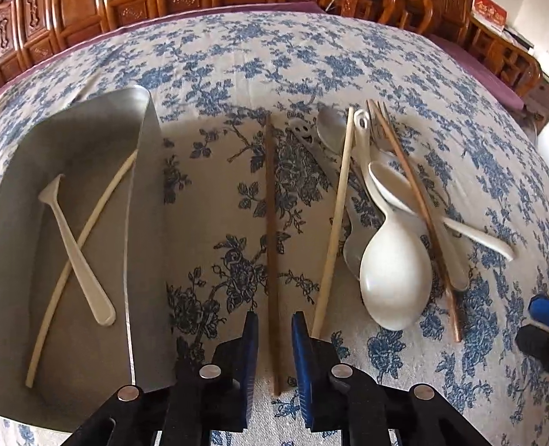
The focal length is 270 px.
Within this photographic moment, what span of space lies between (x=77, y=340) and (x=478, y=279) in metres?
0.274

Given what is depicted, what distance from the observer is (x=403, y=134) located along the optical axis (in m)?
0.227

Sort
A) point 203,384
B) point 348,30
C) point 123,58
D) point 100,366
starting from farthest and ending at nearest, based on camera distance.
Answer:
point 348,30 → point 123,58 → point 100,366 → point 203,384

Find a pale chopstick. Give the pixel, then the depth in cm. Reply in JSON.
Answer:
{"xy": [53, 306], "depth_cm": 12.2}

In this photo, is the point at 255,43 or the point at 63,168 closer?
the point at 63,168

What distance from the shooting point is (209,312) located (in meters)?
0.135

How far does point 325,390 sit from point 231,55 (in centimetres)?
35.2

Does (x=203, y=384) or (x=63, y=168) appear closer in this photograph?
(x=203, y=384)

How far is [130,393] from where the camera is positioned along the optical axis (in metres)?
0.059

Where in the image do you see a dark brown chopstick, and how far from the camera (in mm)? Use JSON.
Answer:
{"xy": [271, 236], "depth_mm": 161}

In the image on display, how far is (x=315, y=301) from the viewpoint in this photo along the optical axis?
0.142m

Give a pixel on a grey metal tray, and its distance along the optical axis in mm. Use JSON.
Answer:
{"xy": [145, 227], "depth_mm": 120}

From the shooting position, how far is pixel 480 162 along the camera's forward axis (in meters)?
0.225

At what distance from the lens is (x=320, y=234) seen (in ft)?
0.538

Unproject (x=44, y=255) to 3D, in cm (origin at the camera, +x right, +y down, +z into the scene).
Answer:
(-16.8, 1.7, 14.2)

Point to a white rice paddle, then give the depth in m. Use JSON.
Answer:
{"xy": [394, 279], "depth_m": 0.126}

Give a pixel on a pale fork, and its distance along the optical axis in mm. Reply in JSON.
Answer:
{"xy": [75, 252], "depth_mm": 135}

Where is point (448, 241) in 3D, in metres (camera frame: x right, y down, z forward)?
(0.122, 0.010, 0.161)

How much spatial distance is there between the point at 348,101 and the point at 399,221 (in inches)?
6.14

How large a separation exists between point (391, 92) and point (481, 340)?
0.272 m

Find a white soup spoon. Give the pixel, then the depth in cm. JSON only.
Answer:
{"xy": [397, 191], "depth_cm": 16.4}

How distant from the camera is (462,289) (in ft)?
0.468

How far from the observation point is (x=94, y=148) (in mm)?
183
